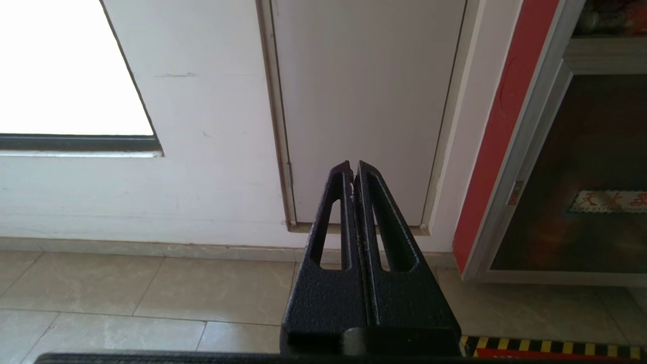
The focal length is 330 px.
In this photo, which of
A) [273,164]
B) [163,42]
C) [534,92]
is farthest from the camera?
[273,164]

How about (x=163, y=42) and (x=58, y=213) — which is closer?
(x=163, y=42)

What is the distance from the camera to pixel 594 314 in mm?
1209

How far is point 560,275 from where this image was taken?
110.9 centimetres

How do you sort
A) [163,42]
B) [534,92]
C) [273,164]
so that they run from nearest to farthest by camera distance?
[534,92]
[163,42]
[273,164]

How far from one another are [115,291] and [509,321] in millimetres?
1574

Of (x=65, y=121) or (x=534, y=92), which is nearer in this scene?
(x=534, y=92)

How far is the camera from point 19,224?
1.490m

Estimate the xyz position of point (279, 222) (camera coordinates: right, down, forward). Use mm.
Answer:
(-168, 146, 1337)

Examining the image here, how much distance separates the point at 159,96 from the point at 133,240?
77.6cm

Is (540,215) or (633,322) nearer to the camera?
(540,215)

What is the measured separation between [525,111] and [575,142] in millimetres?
167

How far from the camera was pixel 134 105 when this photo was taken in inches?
45.27

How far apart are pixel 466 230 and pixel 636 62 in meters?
0.635

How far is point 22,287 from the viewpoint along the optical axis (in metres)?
1.432

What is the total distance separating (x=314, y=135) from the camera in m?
1.107

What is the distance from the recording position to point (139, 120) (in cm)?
118.5

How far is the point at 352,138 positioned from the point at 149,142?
2.425ft

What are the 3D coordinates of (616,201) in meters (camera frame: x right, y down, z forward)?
(0.825, 0.043, 0.908)

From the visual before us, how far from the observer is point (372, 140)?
1103 millimetres

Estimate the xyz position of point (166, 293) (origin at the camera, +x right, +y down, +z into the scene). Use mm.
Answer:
(-641, 447, 1365)

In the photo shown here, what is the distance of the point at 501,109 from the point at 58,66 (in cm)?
138.4

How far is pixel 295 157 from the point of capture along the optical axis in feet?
3.852
